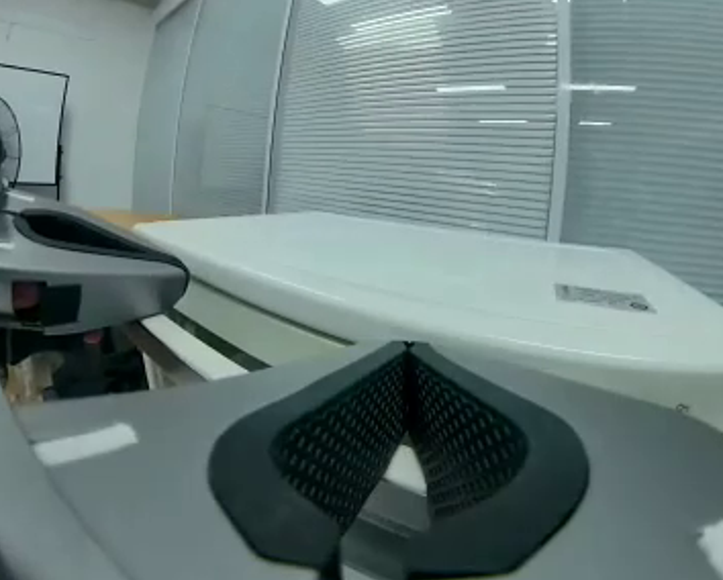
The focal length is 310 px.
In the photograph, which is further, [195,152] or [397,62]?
[195,152]

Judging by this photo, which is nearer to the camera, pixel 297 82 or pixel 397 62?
pixel 397 62

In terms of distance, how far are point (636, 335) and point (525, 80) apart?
0.747 metres

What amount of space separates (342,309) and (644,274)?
19.4cm

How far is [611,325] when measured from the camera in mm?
103

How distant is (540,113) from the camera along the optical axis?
558 millimetres

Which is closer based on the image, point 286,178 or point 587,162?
point 587,162

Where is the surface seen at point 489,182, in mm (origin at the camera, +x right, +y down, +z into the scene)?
(318, -258, 686)

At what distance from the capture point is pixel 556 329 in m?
0.107

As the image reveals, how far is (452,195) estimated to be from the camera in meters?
0.754

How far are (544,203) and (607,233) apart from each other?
0.548ft

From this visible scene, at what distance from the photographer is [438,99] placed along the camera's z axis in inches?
27.48

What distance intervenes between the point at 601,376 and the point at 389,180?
33.35 inches

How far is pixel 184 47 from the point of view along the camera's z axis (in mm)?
1518

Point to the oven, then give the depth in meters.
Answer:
(452, 274), 0.173 meters

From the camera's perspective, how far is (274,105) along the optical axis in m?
1.070

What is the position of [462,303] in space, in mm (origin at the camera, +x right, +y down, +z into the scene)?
(44, 7, 134)

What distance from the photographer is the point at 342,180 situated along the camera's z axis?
96.5cm
